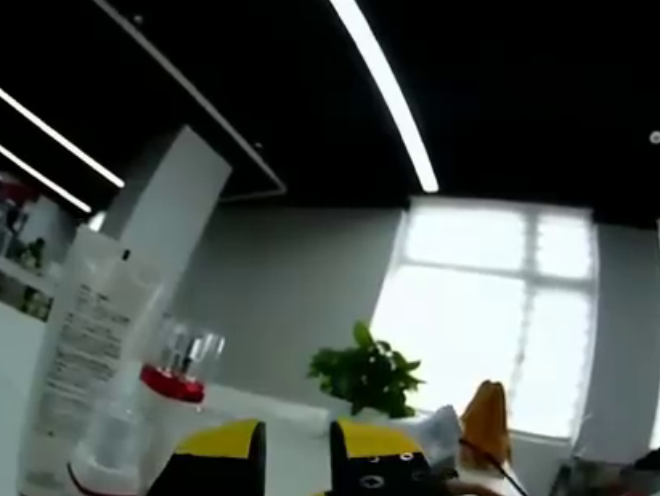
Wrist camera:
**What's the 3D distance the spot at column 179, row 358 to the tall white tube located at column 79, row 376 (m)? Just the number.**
0.07

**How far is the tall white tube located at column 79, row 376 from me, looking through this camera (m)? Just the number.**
0.12

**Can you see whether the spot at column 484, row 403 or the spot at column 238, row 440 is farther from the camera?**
spot at column 484, row 403

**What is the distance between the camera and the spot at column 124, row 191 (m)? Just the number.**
2.76

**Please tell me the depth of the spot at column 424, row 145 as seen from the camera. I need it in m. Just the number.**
2.28

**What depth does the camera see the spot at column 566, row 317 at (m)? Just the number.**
2.02

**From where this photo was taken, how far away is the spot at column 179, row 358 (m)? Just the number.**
0.19

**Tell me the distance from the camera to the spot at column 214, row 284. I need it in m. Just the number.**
3.49

